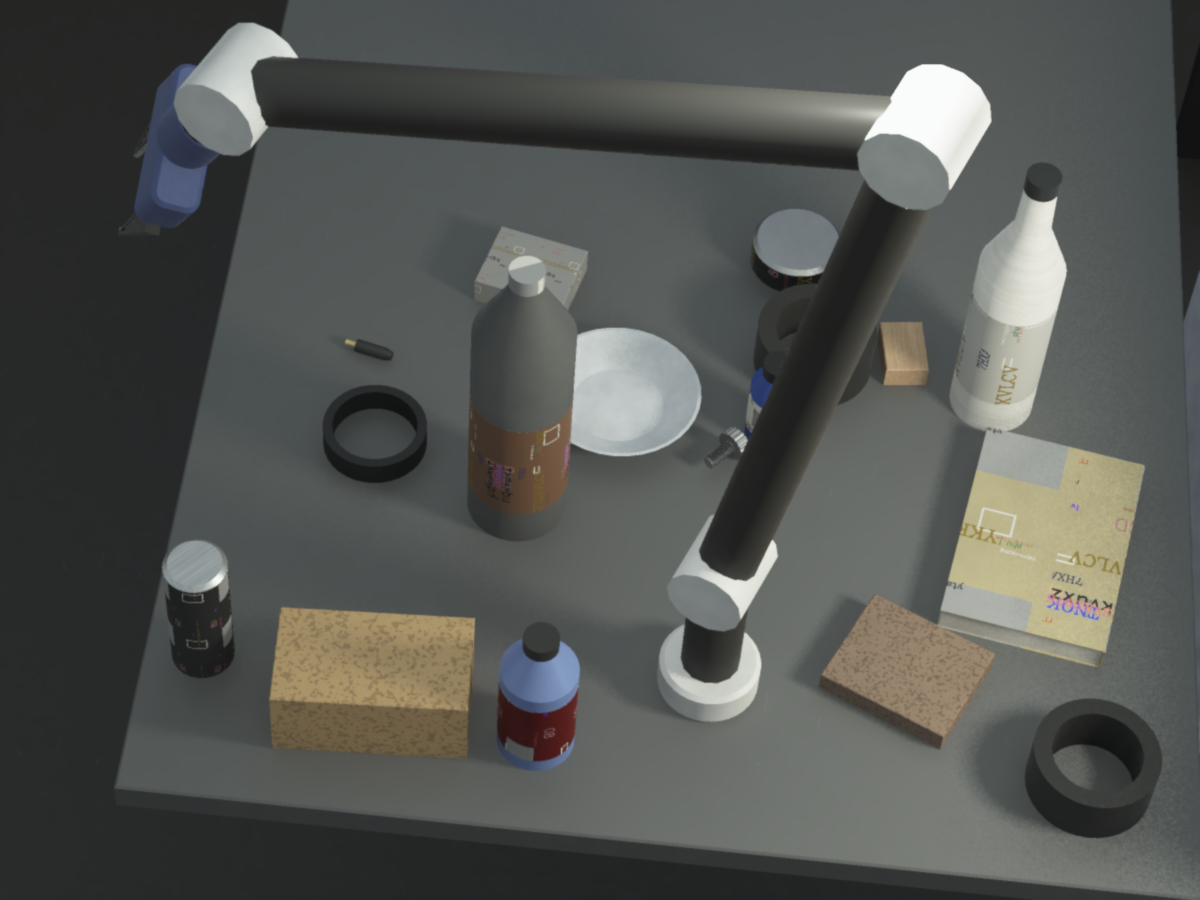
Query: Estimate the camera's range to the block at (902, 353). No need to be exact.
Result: 2.8 meters.
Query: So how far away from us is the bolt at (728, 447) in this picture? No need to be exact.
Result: 2.7 meters.
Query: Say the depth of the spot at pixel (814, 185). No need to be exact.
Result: 2.9 meters.
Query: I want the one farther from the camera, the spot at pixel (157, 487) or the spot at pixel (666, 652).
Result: The spot at pixel (157, 487).
